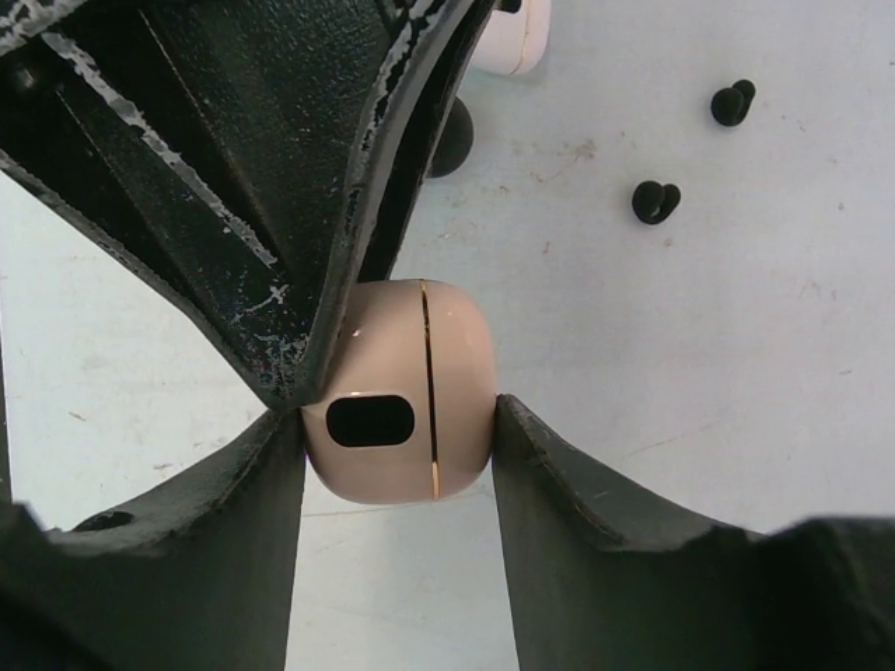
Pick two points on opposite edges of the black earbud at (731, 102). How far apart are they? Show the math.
True span ~ 2.6 cm
Endpoints: (721, 124), (743, 80)
Apparent span = sqrt((743 - 721)**2 + (124 - 80)**2) = 49 px
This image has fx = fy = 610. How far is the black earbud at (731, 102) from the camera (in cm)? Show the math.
Depth = focal length * true span / apparent span = 610 * 2.6 / 49 = 32.4 cm
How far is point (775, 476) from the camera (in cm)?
36.8
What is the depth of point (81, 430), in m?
0.244
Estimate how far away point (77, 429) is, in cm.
24.4
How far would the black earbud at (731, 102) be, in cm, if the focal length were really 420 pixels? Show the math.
Depth = focal length * true span / apparent span = 420 * 2.6 / 49 = 22.3 cm
